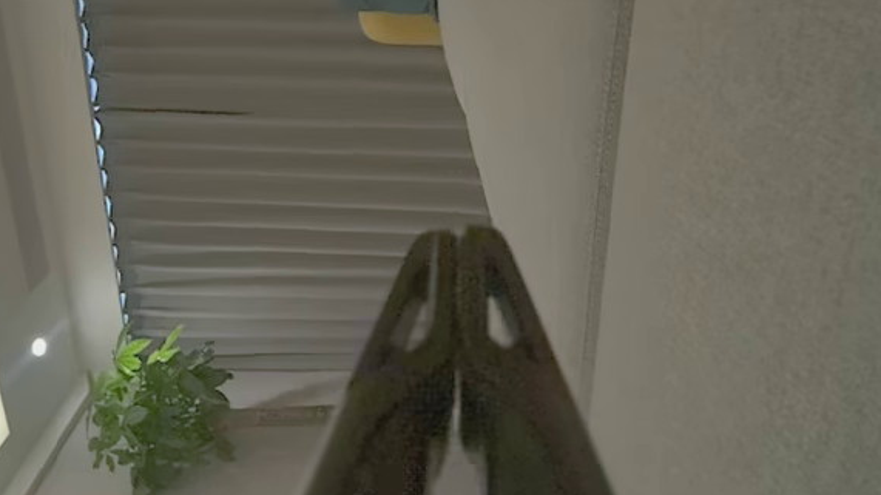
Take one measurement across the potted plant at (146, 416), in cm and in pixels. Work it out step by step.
Actual size ≈ 68.8 cm
Edges: (94, 456), (215, 366)
Size in pixels = sqrt((215 - 94)^2 + (456 - 366)^2) = 151 px
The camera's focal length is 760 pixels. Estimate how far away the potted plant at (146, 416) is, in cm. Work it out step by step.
Distance = focal length * actual size / size in pixels = 760 * 68.8 / 151 = 346.3 cm
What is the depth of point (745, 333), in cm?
25.0
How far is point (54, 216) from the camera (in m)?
3.990
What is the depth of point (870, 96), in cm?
18.8
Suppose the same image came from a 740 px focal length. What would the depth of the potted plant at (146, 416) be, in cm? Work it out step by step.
Distance = focal length * actual size / size in pixels = 740 * 68.8 / 151 = 337.2 cm
